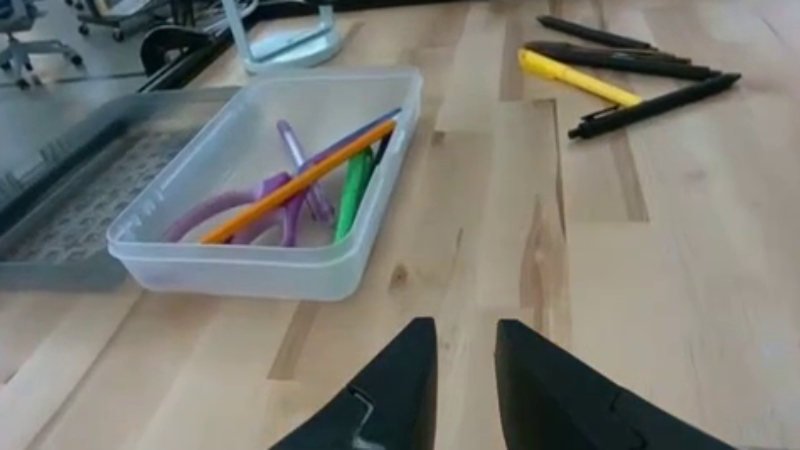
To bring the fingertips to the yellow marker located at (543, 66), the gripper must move 9.1 centimeters right, 4.1 centimeters up and 36.6 centimeters forward.
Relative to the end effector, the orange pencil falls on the left.
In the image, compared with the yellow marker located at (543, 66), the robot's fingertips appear lower.
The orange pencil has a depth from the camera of 30.5 centimeters.
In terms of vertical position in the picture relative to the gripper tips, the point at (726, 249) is further up.
